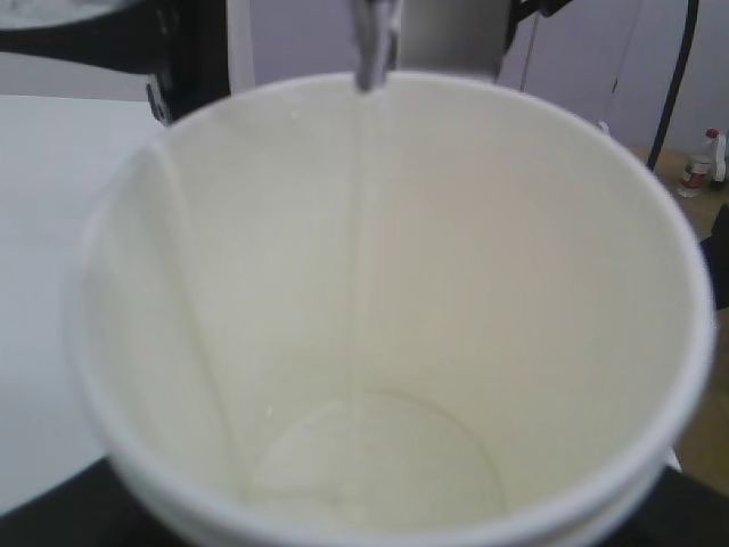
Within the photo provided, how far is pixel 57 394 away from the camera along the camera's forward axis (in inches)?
10.50

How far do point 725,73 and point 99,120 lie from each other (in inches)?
57.46

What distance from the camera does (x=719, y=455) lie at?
0.94m

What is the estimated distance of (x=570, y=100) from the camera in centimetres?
139.1

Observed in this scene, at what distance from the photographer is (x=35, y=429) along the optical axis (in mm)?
251

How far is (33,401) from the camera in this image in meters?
0.26

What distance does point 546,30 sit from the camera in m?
1.28

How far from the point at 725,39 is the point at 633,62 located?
0.23m

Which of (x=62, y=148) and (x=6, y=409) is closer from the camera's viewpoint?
(x=6, y=409)

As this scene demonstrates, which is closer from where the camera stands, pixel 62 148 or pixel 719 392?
pixel 62 148

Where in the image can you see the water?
[363, 286]

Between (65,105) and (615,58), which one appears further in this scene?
(615,58)

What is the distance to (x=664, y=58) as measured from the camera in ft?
4.31

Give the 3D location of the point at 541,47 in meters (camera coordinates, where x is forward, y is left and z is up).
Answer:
(1.304, -0.409, 0.480)

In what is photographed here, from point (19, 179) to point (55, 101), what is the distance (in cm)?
14.9

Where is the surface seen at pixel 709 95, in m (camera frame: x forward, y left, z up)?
(1.422, -0.866, 0.402)

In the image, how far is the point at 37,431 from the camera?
0.820ft

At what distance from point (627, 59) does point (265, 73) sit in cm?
84.9

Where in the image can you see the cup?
[478, 262]
